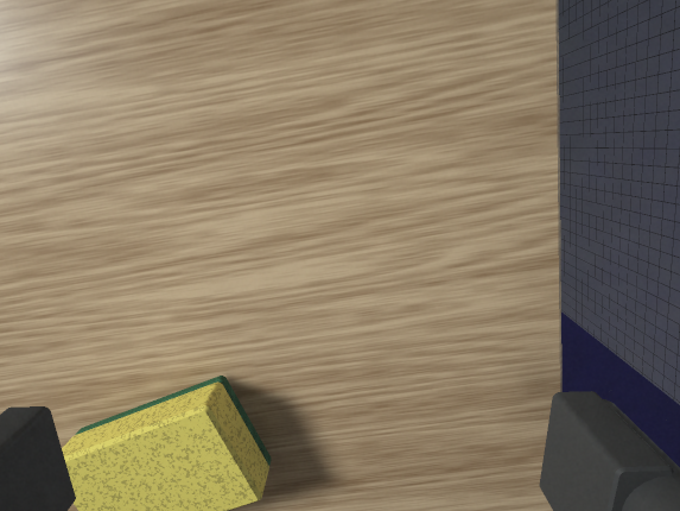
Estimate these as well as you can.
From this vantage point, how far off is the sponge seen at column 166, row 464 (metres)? It's about 0.214 m away.
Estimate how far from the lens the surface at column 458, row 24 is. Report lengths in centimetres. About 19.0 cm from the camera.
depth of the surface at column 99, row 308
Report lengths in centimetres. Roughly 22.7 cm.
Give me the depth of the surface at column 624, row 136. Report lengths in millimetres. Close to 597 mm.
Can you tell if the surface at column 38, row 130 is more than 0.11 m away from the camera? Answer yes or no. yes
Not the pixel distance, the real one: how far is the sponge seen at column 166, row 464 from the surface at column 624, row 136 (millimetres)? approx 678 mm
